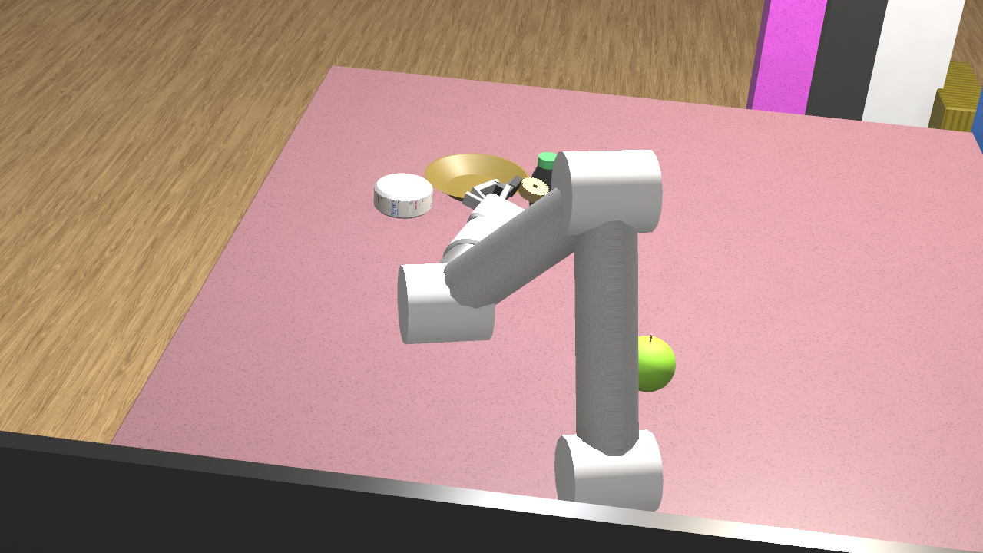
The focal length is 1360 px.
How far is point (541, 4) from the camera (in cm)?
529.0
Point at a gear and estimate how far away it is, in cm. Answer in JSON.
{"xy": [532, 189], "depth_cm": 157.1}
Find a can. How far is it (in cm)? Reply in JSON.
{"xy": [403, 196], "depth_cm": 195.0}
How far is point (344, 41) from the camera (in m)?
4.810
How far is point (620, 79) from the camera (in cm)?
467.0
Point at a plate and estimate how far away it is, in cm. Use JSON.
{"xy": [470, 173], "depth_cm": 209.7}
